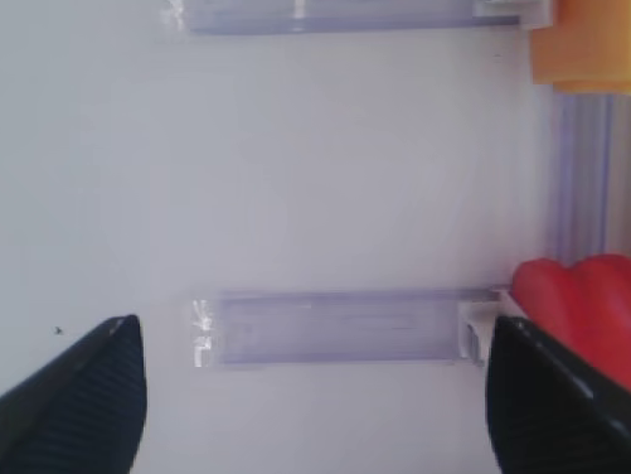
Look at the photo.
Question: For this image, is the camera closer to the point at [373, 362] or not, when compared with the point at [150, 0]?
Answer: No.

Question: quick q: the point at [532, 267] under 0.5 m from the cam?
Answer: Yes.

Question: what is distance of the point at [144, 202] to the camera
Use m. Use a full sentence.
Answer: The picture puts the point at [144, 202] at a depth of 0.280 m.

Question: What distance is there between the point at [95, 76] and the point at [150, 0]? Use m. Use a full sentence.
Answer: From the point at [95, 76] to the point at [150, 0] it is 0.041 m.

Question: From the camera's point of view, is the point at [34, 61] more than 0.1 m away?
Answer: Yes.

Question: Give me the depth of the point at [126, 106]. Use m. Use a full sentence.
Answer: In this image, the depth of the point at [126, 106] is roughly 0.268 m.

